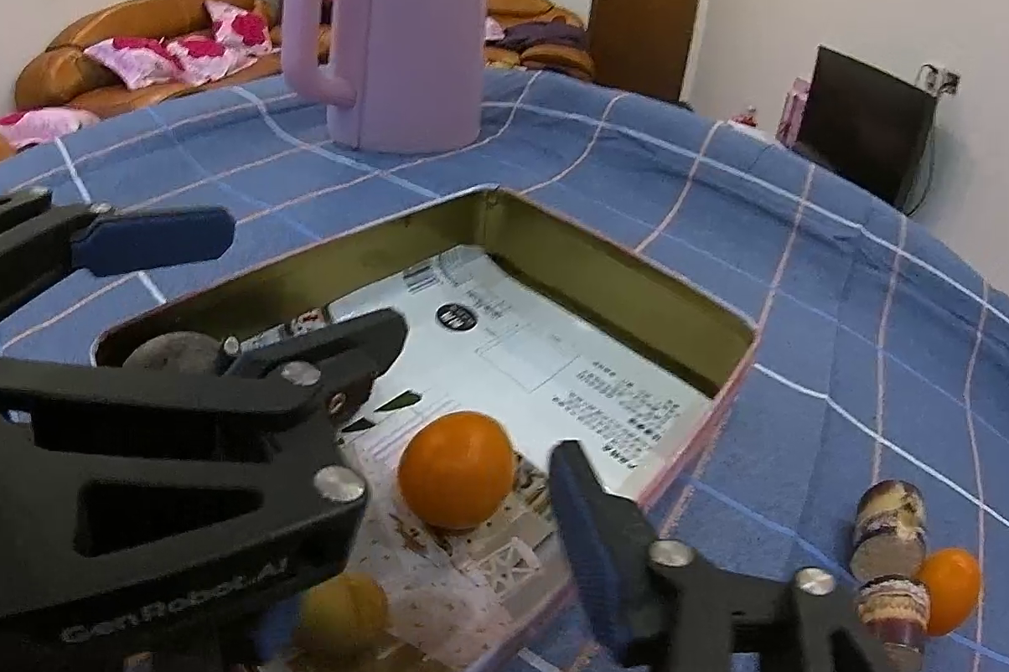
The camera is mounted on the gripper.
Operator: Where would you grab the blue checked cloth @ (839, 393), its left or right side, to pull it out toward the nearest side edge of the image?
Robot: right
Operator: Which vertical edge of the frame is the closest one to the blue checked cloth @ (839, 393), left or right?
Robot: right
